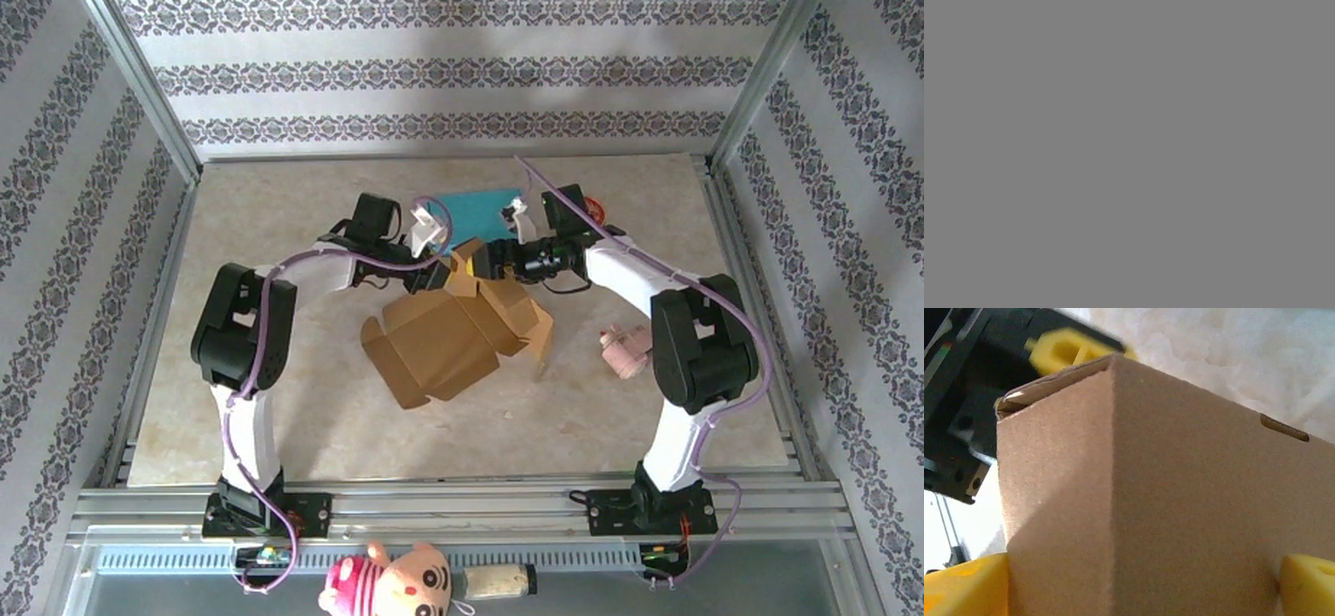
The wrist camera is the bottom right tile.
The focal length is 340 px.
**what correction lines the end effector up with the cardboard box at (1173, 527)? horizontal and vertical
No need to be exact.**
5 mm right and 24 mm up to line up with the cardboard box at (1173, 527).

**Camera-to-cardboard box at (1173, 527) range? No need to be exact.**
Close to 73 mm.

